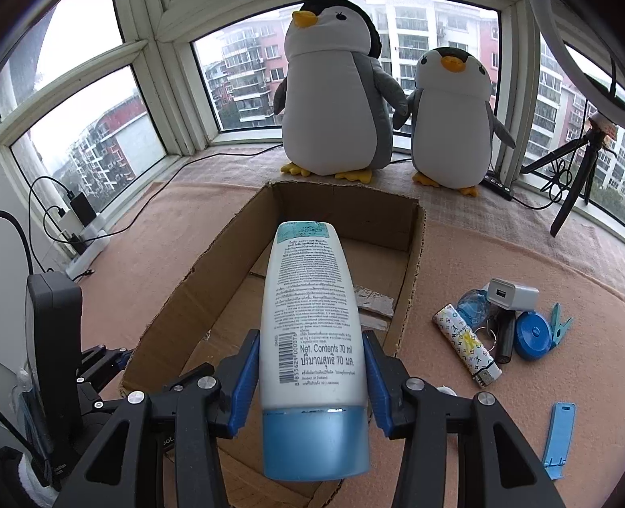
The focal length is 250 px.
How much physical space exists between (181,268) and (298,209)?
17.0cm

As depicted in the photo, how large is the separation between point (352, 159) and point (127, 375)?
37.3 cm

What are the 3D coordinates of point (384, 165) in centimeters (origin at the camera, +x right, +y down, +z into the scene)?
(11.0, -13.8, 35.6)

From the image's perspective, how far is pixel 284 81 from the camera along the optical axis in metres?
0.333

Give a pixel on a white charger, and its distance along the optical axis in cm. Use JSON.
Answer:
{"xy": [509, 294], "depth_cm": 16.1}

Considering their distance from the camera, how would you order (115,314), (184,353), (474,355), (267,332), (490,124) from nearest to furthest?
(267,332) → (474,355) → (184,353) → (490,124) → (115,314)

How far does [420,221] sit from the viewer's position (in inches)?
7.86

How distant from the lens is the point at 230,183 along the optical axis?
1.382 ft

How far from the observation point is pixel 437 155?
294 mm

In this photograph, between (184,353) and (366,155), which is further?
(366,155)

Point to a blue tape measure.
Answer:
[531, 334]

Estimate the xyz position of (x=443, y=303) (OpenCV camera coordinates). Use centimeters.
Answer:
(12.4, 4.5, 20.9)

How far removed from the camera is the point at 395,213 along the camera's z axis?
0.226 meters

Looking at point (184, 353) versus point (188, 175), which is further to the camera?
point (188, 175)

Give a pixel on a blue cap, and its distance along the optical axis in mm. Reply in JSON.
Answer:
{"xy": [316, 444], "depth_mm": 69}

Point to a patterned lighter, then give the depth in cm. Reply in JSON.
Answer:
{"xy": [465, 342], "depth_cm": 16.9}

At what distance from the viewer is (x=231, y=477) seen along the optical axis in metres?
0.111

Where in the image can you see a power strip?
(88,256)

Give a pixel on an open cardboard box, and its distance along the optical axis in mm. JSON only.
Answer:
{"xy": [168, 314], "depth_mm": 177}

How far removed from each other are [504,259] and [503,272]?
0.067ft

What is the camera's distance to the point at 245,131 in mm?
555

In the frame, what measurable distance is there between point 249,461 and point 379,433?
102mm

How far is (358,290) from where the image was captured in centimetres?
22.6
